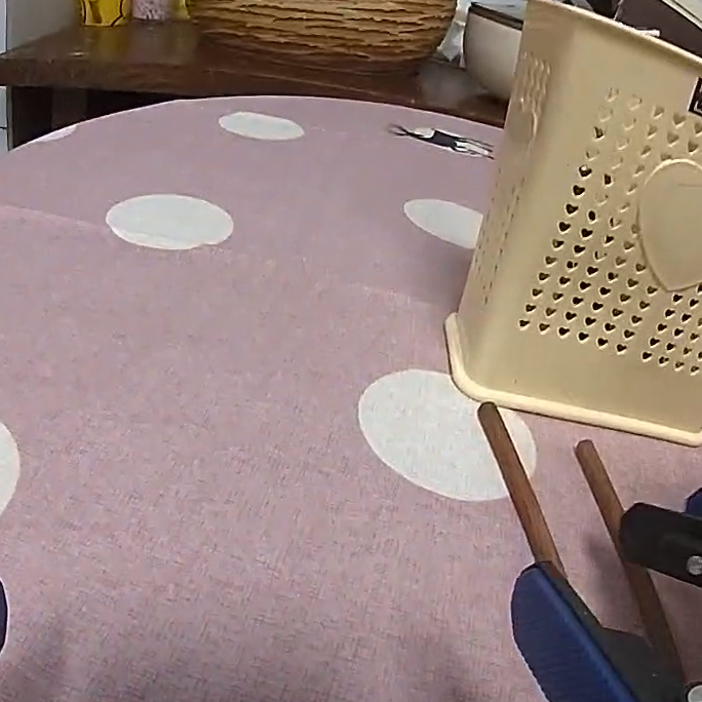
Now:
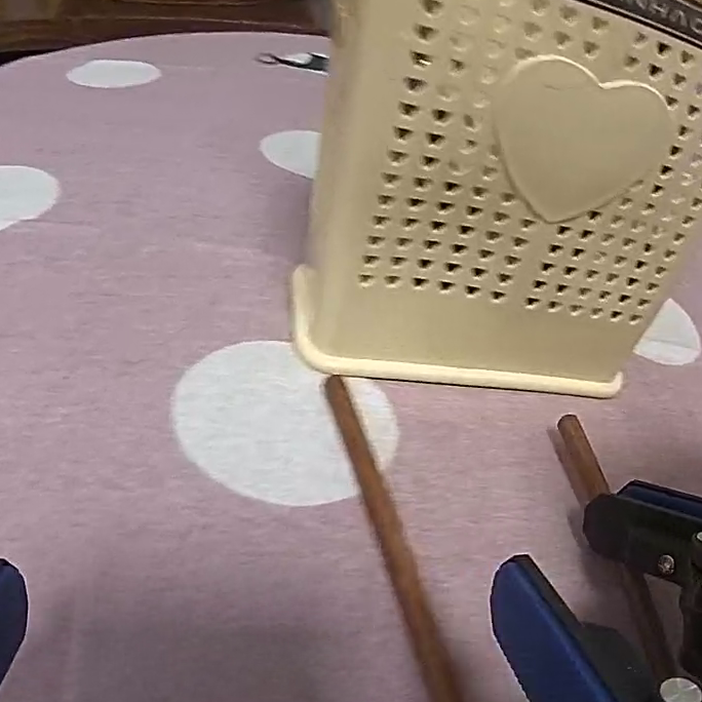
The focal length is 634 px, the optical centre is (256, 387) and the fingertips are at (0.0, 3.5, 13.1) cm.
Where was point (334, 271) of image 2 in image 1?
[498, 316]
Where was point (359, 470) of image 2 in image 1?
[509, 478]
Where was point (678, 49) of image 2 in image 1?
out of view
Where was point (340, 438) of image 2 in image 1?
[493, 452]
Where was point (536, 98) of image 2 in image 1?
[669, 192]
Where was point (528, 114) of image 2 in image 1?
[661, 204]
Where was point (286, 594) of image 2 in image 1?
[459, 565]
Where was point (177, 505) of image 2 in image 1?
[367, 489]
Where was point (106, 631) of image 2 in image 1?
[312, 583]
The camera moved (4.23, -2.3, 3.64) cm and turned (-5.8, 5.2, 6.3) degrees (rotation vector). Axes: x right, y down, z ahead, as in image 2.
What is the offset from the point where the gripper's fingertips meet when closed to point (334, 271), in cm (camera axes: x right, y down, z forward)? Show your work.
In image 1: (498, 316)
Lens distortion: too large to triangulate
Depth by eye ≈ 19.1 cm
Right of the camera = (x − centre x) × depth ÷ focal length = (334 − 256) × 19.1 ÷ 634 = 2.3 cm
Down from the camera = (y − centre y) × depth ÷ focal length = (271 − 387) × 19.1 ÷ 634 = -3.5 cm
Offset = (right, down, depth) − fingertips = (2.3, -3.5, 19.1) − (0.0, 3.5, 13.1) = (2.3, -7.0, 6.0) cm
If I closed now, would that point be between the fingertips? no
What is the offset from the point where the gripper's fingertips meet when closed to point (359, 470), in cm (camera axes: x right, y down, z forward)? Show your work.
In image 1: (509, 478)
Lens distortion: too large to triangulate
Depth by eye ≈ 18.3 cm
Right of the camera = (x − centre x) × depth ÷ focal length = (359 − 256) × 18.3 ÷ 634 = 3.0 cm
Down from the camera = (y − centre y) × depth ÷ focal length = (470 − 387) × 18.3 ÷ 634 = 2.4 cm
Offset = (right, down, depth) − fingertips = (3.0, 2.4, 18.3) − (0.0, 3.5, 13.1) = (3.0, -1.1, 5.2) cm
If I closed now, would that point be between the fingertips? no
